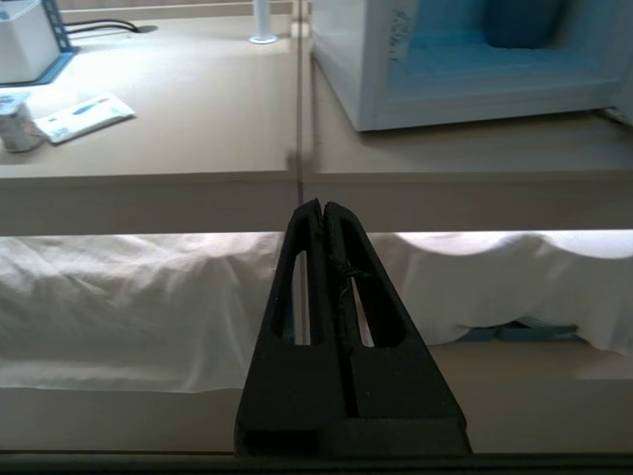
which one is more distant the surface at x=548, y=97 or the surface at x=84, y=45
the surface at x=84, y=45
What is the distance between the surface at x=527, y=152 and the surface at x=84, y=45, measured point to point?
about 0.875m
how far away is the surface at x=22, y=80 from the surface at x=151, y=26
about 0.351m
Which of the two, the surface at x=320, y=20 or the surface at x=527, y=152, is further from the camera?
the surface at x=320, y=20
